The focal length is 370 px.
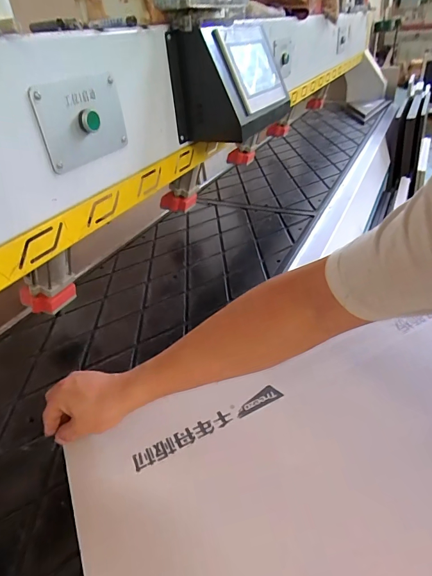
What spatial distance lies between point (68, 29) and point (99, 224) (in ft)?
0.795

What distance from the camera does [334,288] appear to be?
352 millimetres

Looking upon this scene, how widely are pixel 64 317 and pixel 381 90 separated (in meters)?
2.458

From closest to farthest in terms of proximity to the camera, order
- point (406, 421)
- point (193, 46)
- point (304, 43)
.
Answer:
1. point (406, 421)
2. point (193, 46)
3. point (304, 43)

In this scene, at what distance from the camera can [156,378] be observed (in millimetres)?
421

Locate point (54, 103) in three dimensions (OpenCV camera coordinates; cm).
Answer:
(-19.6, -22.3, 44.3)

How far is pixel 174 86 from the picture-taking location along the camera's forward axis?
0.618 metres

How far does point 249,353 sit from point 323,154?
135.7 cm

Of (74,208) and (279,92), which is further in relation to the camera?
(279,92)

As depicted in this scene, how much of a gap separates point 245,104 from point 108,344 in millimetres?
510

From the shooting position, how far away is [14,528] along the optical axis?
0.431 metres

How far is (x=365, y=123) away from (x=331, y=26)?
0.565 m

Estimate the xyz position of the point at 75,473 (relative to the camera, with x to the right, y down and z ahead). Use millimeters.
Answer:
(-171, 226, 446)

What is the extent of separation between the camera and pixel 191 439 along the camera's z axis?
0.478 metres

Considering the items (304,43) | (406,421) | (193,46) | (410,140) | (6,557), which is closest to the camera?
(6,557)

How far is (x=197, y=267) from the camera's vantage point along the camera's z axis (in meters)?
0.872

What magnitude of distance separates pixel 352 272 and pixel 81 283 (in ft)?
2.248

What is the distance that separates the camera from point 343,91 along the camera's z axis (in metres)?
2.257

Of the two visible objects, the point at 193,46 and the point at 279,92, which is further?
the point at 279,92

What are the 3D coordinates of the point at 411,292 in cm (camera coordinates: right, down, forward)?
(16.5, 0.4, 30.8)

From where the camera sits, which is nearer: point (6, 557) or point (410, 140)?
point (6, 557)

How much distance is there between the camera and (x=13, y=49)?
0.388 metres

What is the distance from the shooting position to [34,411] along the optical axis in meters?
0.556
